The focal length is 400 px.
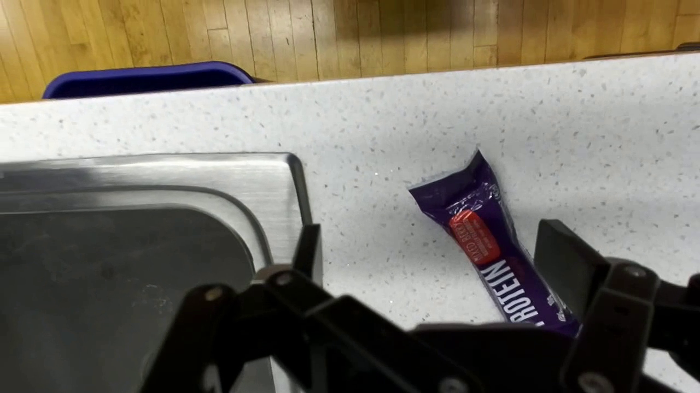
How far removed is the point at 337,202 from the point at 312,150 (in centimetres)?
3.8

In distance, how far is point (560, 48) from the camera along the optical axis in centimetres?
100.2

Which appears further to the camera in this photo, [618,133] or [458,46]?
[458,46]

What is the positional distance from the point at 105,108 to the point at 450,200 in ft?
0.762

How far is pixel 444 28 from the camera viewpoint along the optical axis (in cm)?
101.5

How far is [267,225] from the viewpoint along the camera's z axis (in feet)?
0.896

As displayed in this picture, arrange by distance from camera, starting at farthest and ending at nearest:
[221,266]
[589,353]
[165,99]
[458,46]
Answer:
1. [458,46]
2. [221,266]
3. [165,99]
4. [589,353]

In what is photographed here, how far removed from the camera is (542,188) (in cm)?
24.7

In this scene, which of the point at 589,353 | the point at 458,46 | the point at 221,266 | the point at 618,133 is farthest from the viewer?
the point at 458,46

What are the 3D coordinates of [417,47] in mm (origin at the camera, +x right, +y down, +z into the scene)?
(166, -377, 1037)

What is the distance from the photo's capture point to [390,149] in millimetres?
250

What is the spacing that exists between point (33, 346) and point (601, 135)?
644 mm

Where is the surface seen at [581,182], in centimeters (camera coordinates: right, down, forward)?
(13.9, -0.6, 24.3)

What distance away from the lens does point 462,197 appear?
24.3cm

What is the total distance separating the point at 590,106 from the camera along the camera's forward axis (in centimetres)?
22.9

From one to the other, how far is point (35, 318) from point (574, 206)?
563 millimetres

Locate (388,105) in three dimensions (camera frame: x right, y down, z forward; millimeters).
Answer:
(21, -53, 242)

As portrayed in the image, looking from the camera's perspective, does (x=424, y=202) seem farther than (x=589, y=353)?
Yes

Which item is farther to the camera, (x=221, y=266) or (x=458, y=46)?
(x=458, y=46)

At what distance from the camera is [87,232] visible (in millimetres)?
348

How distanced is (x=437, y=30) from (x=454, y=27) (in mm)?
41

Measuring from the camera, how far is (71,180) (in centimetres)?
27.9

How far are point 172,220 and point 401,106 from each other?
193 millimetres
